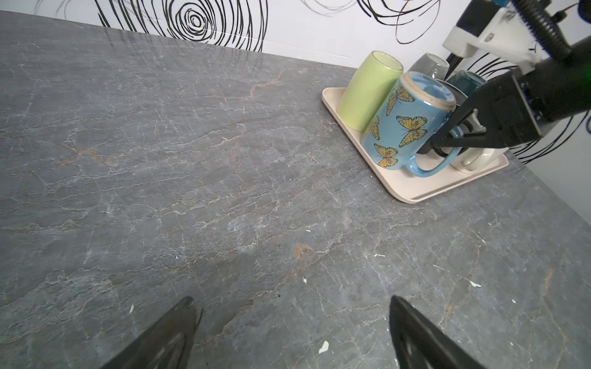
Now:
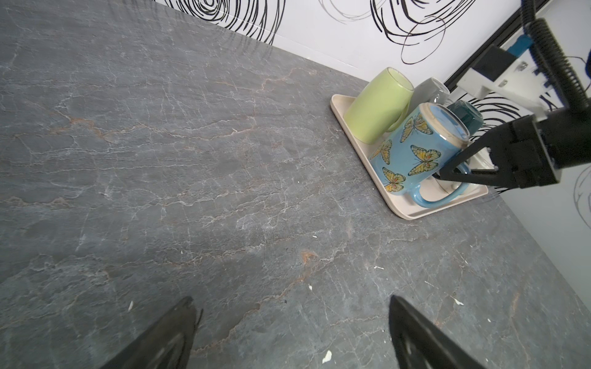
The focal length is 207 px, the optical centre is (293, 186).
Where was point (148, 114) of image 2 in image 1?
[143, 136]
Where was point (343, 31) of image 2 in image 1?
[330, 24]
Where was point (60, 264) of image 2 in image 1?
[71, 277]
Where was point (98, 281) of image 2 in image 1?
[103, 289]
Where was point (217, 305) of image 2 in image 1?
[211, 303]
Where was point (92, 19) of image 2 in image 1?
[92, 61]
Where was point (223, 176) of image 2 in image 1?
[214, 183]
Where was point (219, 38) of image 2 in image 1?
[208, 55]
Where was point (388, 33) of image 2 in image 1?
[377, 17]
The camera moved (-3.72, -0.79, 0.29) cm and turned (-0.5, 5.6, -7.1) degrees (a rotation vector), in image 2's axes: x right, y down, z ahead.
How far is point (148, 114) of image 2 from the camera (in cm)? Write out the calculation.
In image 1: (143, 136)
Lens distortion: small
Corrected for the turn = (143, 136) rotated by (0.5, -5.6, 7.1) degrees = (118, 109)
Disparity in x = 118 - 148 = -30 px
Pixels from centre = 118 - 293 = -175 px
Depth = (focal length * move right - pixels from centre * move ahead) / disparity = (207 * (-3.72) - (-175) * 0.29) / (-30) = (-770.04 - (-50.75)) / (-30) = -719.29 / (-30) = 24.0 cm
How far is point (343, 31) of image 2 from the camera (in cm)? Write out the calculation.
In image 1: (330, 24)
Lens distortion: small, but non-square pixels can throw off triangulation
Depth ≈ 51.0 cm
